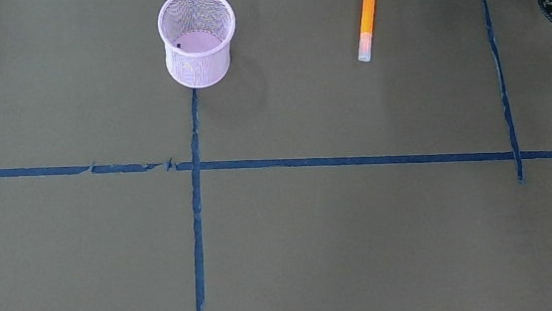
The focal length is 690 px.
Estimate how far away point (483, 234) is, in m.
0.816
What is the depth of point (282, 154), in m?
0.844
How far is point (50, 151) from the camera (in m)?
0.833
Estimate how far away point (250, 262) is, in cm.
78.8
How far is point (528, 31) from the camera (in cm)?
92.8
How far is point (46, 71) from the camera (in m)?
0.878
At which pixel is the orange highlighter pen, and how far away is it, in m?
(368, 17), 0.921 m
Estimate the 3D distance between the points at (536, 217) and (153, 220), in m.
0.461
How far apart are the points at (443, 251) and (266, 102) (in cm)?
27.8
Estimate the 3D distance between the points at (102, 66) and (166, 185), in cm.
18.2
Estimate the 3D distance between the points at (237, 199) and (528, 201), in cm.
35.6
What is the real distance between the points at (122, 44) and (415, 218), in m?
0.429
